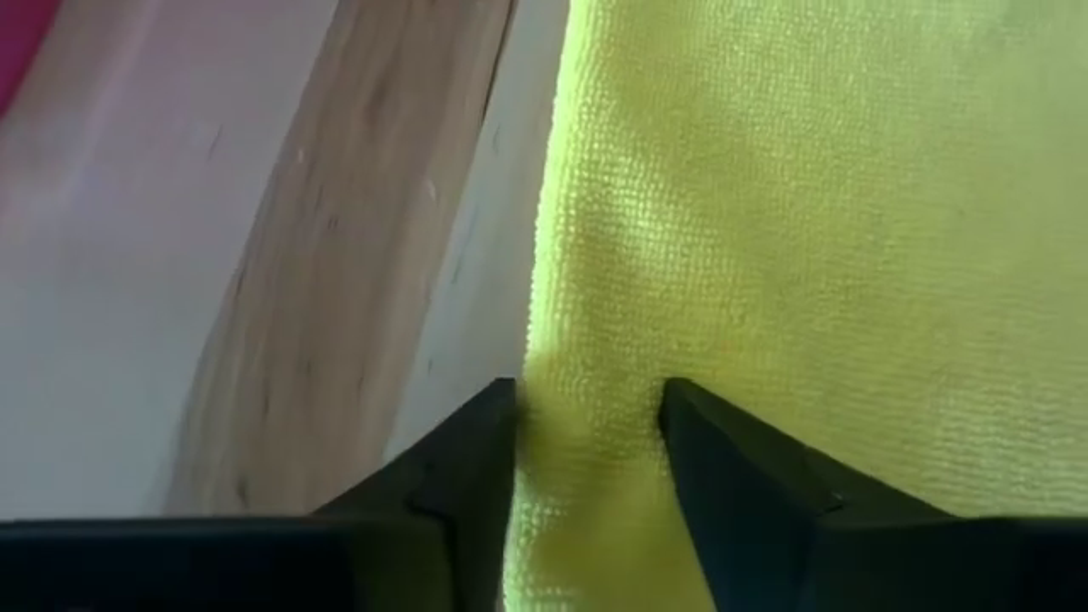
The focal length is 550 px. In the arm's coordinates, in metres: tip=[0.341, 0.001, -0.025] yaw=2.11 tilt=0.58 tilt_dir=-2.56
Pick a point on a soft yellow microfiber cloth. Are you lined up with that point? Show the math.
Soft yellow microfiber cloth: pixel (813, 221)
Going straight down, the gripper lands at: (599, 407)
Gap right in the image ~ 0.045 m
Gap up in the image ~ 0.037 m
Image right, in the arm's axes = (cos(yaw), sin(yaw)) = (cos(2.11), sin(2.11)) = (-0.513, 0.858)
Image up, in the arm's axes = (-sin(yaw), cos(yaw)) = (-0.858, -0.513)
Move = gap right * image right + gap up * image up = 0.045 * (-0.513, 0.858) + 0.037 * (-0.858, -0.513) = (-0.055, 0.020) m
New position = tip + move = (0.341, 0.001) + (-0.055, 0.020) = (0.286, 0.021) m
Length of the move = sqrt((-0.055)**2 + 0.020**2) = 0.059 m
Lined up (within 0.02 m)? 0.059 >= 0.02, so no
